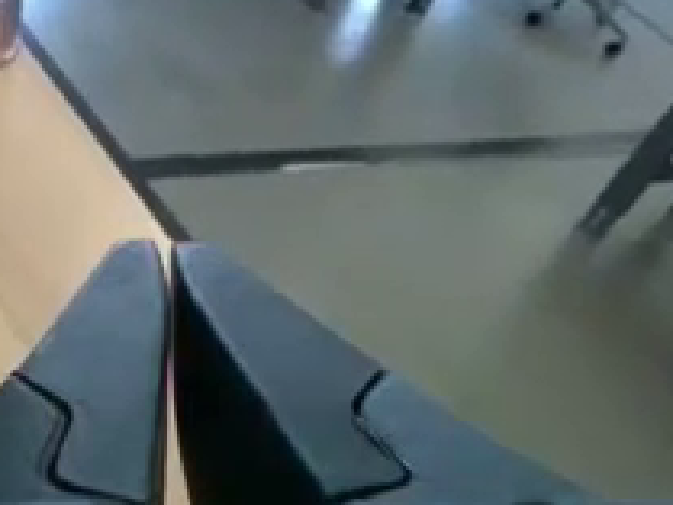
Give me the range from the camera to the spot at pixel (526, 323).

2.636m.

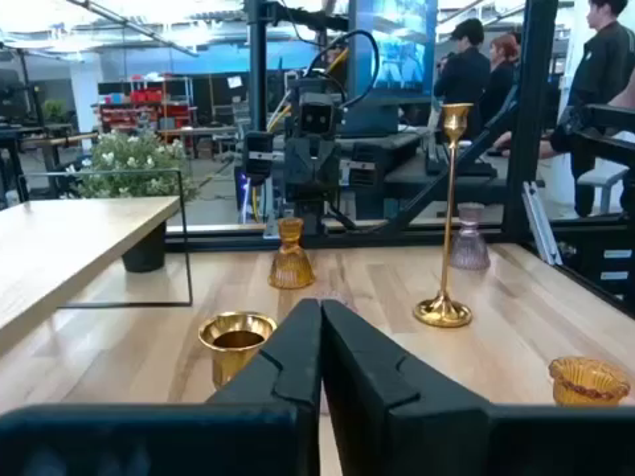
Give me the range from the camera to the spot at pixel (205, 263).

0.578m.

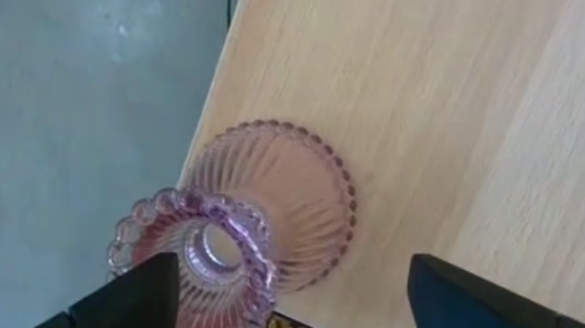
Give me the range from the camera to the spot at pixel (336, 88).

0.189m.

